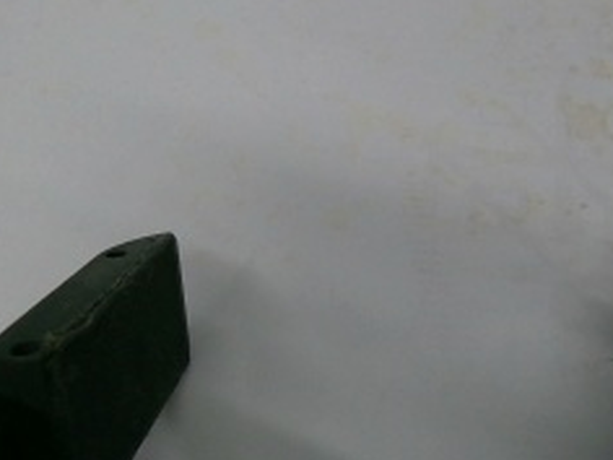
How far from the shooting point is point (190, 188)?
131 millimetres

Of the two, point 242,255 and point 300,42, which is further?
point 300,42

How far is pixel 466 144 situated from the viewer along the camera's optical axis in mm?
128

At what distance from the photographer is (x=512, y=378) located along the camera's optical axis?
10.7 centimetres

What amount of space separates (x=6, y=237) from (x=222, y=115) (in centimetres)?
5.4

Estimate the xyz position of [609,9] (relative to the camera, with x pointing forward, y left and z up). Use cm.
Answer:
(13.9, -7.8, 5.7)

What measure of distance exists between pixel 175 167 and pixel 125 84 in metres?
0.03

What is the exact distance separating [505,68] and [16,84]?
11.9cm

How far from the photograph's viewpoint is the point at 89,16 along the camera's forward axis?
153 mm

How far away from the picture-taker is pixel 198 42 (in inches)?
5.78

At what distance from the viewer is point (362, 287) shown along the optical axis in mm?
117

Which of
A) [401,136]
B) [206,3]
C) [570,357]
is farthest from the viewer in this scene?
[206,3]

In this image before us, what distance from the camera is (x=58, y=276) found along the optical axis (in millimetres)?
125

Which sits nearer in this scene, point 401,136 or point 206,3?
point 401,136

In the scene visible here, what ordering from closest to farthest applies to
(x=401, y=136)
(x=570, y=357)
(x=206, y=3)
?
(x=570, y=357), (x=401, y=136), (x=206, y=3)

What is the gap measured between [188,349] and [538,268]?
0.241ft

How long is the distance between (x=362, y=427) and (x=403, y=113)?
0.235 feet

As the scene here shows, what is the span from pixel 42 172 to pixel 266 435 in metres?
0.08

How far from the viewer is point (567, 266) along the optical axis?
0.11m

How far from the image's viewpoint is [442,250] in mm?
118

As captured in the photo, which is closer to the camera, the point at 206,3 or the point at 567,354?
the point at 567,354

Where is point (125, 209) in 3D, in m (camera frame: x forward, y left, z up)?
(0.130, 0.039, 0.004)

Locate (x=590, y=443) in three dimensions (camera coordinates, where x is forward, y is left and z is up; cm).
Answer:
(10.0, -5.4, -4.0)
